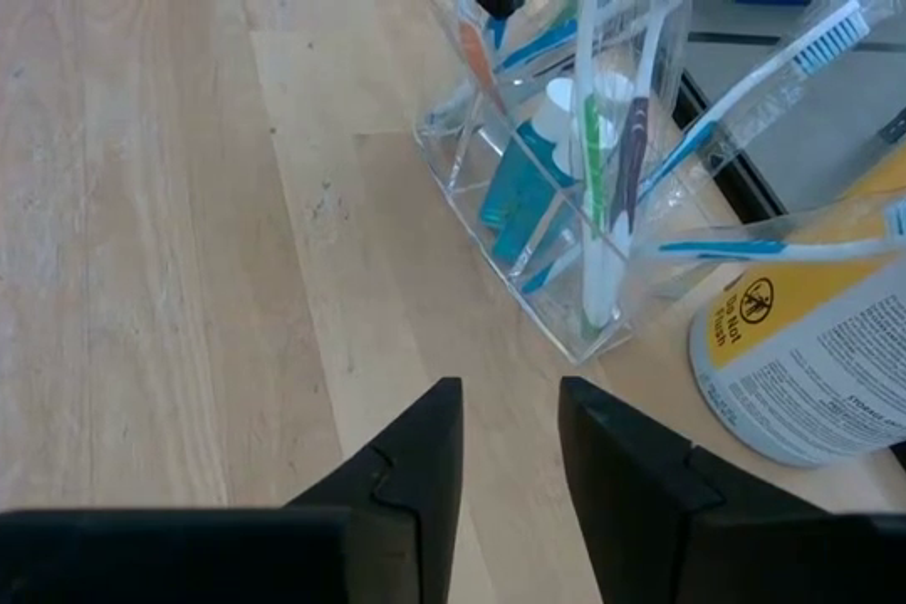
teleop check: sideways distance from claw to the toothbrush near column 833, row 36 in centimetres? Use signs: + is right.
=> 15.5
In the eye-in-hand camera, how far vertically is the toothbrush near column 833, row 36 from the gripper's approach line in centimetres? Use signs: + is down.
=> -8.4
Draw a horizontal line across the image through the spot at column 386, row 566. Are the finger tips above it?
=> yes
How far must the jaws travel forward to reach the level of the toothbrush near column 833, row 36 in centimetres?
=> 16.9
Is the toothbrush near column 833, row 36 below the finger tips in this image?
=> no
